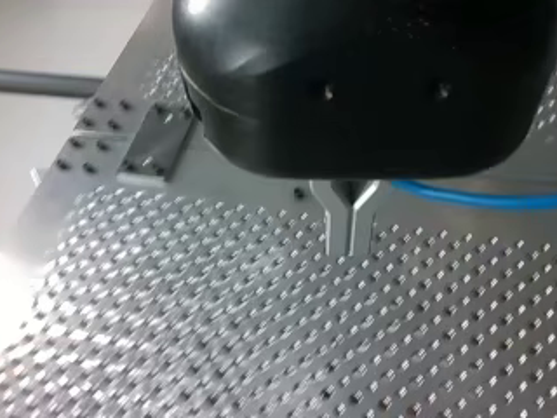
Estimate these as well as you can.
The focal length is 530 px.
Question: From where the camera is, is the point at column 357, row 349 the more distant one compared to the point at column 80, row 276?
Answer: No

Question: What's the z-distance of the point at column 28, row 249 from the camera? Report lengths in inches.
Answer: Approximately 19.0 inches

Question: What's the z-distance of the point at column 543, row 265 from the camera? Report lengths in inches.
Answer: Approximately 15.9 inches

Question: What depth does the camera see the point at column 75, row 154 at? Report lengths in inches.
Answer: Approximately 21.6 inches

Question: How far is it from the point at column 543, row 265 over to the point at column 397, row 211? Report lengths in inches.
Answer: Approximately 4.8 inches

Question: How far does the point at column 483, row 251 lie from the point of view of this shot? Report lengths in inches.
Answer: Approximately 16.6 inches

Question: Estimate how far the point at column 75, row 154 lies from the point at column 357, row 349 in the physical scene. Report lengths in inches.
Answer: Approximately 13.6 inches

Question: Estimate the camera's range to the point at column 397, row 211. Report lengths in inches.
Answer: Approximately 17.9 inches

